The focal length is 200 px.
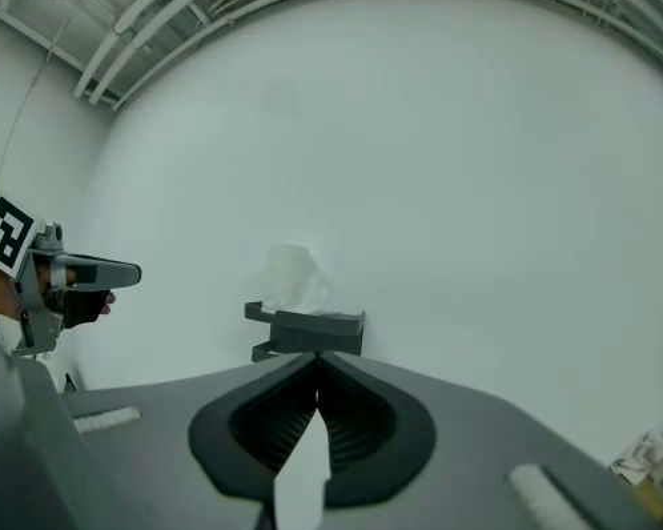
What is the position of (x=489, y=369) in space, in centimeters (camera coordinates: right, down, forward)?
(29.2, 19.4, 29.9)

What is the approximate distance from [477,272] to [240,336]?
0.502m

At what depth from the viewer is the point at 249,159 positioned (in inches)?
17.47

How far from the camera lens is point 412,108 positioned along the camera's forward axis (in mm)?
362

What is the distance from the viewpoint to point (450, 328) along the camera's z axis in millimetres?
324

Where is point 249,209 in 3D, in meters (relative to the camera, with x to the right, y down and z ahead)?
(-0.188, -0.127, 0.432)

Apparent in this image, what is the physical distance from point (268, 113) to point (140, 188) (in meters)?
0.598

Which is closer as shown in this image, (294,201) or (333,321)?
(333,321)

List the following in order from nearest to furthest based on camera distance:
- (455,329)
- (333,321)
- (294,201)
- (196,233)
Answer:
(333,321) → (455,329) → (294,201) → (196,233)

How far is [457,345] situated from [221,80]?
1.024 metres

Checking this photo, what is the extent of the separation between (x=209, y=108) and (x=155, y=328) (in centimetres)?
75.8

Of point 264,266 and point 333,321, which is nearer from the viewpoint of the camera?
point 333,321

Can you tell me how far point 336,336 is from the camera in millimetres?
372

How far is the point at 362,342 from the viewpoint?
361 mm

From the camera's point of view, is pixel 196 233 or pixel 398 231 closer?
pixel 398 231

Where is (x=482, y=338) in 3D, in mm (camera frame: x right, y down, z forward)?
(272, 134, 308)

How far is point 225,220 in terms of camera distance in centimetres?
44.9

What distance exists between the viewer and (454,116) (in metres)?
0.340

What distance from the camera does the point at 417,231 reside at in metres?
0.347

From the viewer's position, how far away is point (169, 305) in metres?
0.493

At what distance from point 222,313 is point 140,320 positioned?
1.437 feet

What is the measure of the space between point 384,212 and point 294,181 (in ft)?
0.658

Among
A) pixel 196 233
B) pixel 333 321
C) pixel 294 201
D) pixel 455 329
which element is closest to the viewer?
pixel 333 321
